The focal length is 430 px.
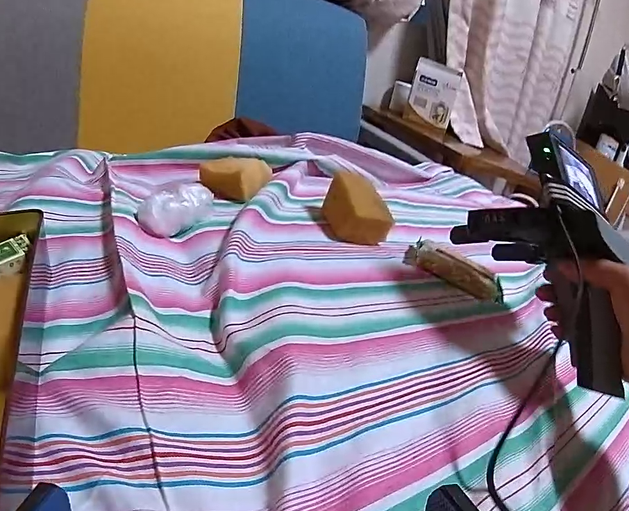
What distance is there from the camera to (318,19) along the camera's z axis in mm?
1055

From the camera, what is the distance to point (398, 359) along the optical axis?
289 mm

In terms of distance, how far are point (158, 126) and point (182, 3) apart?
33.2 centimetres

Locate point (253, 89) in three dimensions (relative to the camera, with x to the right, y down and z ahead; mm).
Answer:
(-136, -429, 1020)

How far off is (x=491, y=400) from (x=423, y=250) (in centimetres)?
19.4

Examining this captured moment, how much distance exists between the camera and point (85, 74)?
32.39 inches

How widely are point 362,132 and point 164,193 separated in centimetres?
94.4

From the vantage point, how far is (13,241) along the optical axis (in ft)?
0.822

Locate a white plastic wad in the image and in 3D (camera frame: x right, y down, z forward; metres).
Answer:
[173,207], at (-0.119, -0.045, 0.355)

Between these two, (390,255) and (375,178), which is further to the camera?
(375,178)

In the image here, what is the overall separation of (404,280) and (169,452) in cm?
28.7

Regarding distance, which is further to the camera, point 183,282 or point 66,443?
point 183,282

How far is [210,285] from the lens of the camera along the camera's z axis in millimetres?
311

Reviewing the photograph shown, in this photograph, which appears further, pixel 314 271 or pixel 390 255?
pixel 390 255

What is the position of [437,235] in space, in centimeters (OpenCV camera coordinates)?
(16.3, -3.1, 55.2)

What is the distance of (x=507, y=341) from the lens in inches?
14.38

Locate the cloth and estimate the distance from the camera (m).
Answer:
[250,396], 0.228 m

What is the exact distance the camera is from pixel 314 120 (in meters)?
1.121

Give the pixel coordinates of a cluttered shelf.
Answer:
(611, 153)

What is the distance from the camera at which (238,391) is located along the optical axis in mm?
233

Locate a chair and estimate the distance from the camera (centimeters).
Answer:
(153, 63), 88.7 centimeters
